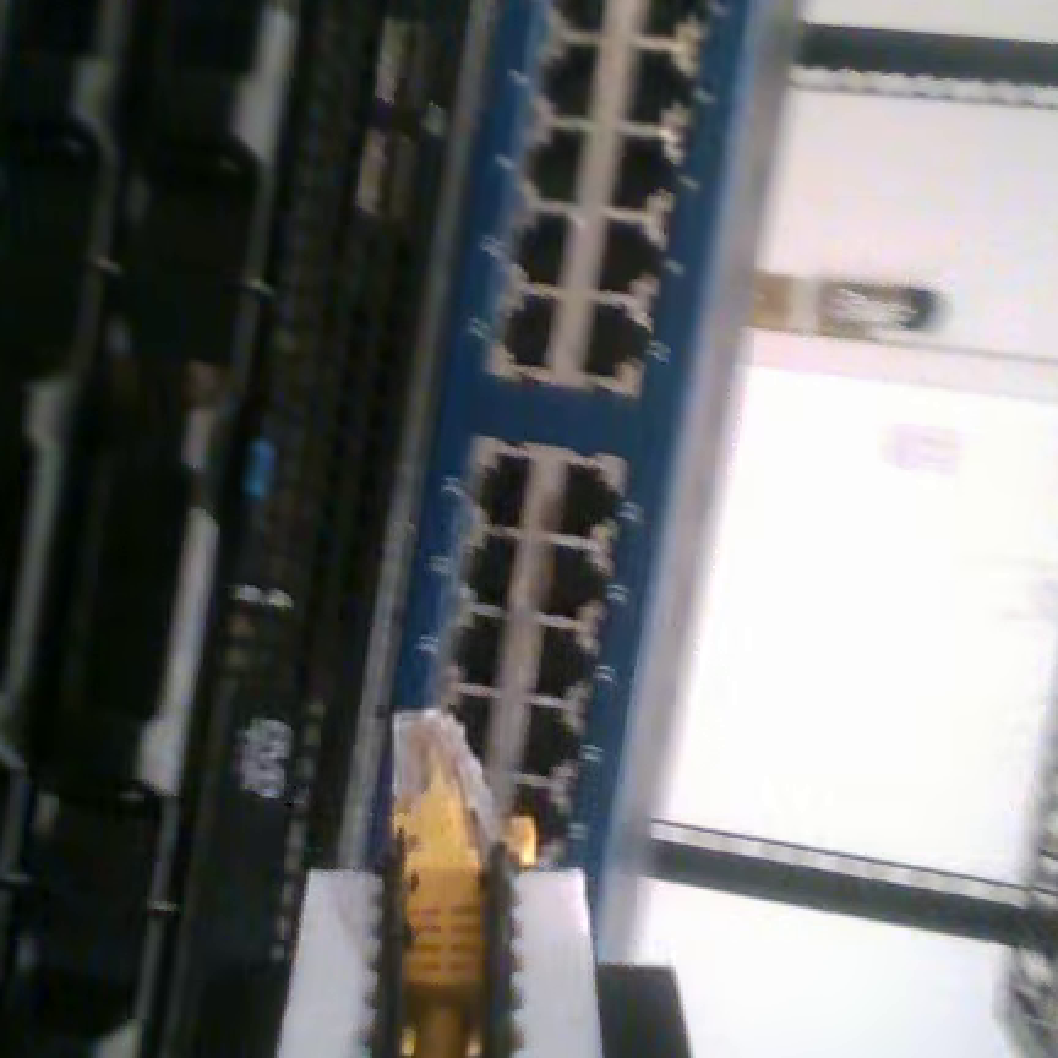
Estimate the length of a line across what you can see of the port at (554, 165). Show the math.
True size ≈ 1.1 cm
Opposite edges: (550, 200), (560, 130)
Apparent size = √((560 - 550)² + (200 - 130)²) = 71 px
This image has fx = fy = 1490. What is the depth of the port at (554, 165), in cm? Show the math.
Depth = focal length × true size / apparent size = 1490 × 1.1 / 71 = 23.1 cm
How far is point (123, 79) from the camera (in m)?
0.254
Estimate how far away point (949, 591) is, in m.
2.279
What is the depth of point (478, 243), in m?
0.250
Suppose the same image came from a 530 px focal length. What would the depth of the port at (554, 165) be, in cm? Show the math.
Depth = focal length × true size / apparent size = 530 × 1.1 / 71 = 8.2 cm
